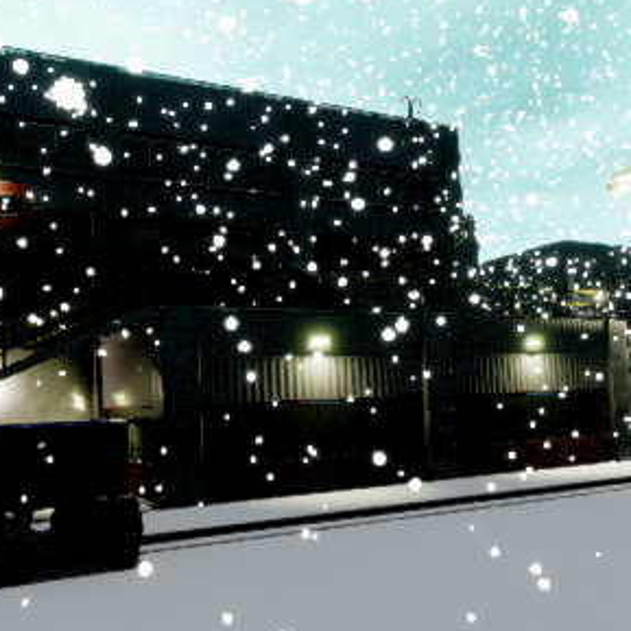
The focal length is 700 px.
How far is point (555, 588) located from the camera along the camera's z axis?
31.7 feet

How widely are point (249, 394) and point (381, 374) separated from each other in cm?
419

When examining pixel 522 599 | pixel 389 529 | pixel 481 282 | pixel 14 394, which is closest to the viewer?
pixel 522 599

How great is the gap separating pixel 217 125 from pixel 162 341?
13347mm

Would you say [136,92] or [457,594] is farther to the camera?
[136,92]

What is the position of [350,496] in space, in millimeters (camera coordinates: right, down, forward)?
(832, 4578, 17469)

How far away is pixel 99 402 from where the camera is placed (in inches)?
938

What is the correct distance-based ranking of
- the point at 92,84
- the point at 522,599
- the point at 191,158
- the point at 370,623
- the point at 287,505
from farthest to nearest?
the point at 191,158 > the point at 92,84 > the point at 287,505 > the point at 522,599 > the point at 370,623

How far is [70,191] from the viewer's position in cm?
2452

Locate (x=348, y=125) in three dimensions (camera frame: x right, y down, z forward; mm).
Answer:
(1326, -8191, 30748)

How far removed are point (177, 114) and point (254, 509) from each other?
55.4 ft

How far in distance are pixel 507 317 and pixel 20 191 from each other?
16861 mm

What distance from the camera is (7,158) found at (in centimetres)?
2372

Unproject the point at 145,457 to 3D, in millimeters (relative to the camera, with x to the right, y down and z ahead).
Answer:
(-4860, 4033, 19390)

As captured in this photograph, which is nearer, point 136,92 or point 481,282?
point 136,92

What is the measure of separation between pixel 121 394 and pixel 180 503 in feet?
17.2

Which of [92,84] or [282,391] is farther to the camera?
[92,84]

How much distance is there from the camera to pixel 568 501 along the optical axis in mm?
17430

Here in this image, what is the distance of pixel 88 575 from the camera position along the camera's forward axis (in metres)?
11.1

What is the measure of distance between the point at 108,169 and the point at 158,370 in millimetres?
10830

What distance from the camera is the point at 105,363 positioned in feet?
77.0

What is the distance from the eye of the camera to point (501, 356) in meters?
22.6

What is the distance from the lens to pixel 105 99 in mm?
25356
